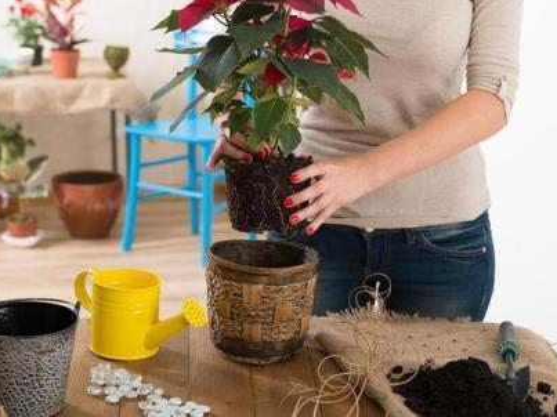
- The yellow watering can at pixel (130,312): how wide?
1: 0.4 m
2: 0.2 m
- 2: 0.2 m
- 0.4 m of clearance, enough for the woven ceramic pot at pixel (260,298)?
1: Yes
2: No
- 1: Yes
- Please give distance of the yellow watering can at pixel (130,312) from the woven ceramic pot at pixel (260,298). Roughly is fine.
- 0.2 m.
- If I'm looking through this camera, how far away is the woven ceramic pot at pixel (260,298)?
1: 1.2 m
2: 0.6 m
3: 2.2 m
- 3: 2.2 m
